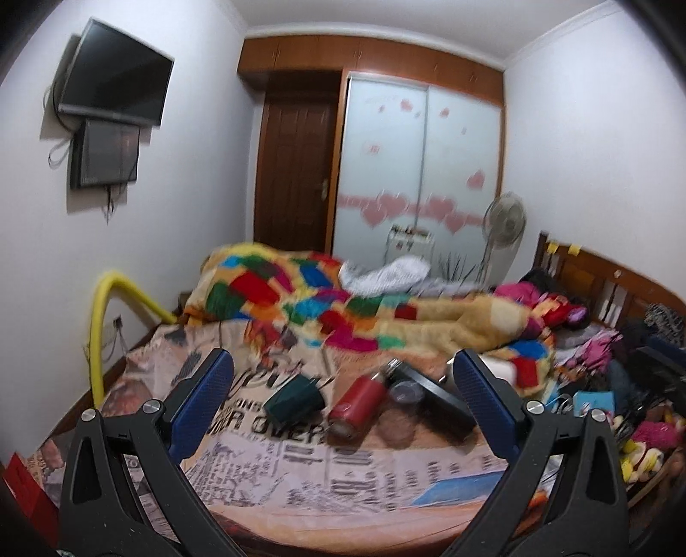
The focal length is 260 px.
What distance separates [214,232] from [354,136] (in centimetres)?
147.4

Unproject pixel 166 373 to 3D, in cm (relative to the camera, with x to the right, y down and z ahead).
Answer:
(-41.1, 22.7, 48.2)

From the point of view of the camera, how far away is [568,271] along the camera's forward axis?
3.739 feet

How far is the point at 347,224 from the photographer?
2.265 metres

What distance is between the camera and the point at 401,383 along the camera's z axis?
15.05 inches

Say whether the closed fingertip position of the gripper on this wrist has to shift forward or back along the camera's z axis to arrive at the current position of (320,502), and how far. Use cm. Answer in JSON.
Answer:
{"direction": "forward", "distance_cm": 11.8}

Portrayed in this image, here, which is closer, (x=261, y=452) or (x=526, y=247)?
(x=261, y=452)

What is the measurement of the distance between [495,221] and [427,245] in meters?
0.559

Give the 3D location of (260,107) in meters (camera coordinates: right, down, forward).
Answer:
(-0.945, -1.915, 2.446)

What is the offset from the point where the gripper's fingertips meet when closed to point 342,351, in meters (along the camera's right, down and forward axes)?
(-0.003, 0.168, 0.565)

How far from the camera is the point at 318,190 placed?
275.3cm

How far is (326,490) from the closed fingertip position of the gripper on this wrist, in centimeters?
29.0

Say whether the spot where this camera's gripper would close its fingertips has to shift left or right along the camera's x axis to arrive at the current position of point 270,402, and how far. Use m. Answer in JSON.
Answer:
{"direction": "left", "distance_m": 0.112}

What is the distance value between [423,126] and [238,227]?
6.937 ft

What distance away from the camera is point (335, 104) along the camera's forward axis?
2.439 m

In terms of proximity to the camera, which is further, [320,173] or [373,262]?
[320,173]

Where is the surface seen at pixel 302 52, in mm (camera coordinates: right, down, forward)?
(-375, -2017, 1715)

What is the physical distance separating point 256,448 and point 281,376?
17.9 cm

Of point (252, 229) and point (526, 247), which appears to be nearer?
point (526, 247)

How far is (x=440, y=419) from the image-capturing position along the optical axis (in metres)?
0.365

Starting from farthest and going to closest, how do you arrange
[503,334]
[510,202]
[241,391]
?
[510,202] > [503,334] > [241,391]

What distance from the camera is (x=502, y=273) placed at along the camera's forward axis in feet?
6.678

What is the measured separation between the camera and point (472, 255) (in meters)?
2.262

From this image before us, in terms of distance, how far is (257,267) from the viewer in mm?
943

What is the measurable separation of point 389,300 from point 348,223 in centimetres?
141.4

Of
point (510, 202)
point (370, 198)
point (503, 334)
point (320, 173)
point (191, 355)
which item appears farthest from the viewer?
point (320, 173)

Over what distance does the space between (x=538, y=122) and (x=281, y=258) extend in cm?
211.2
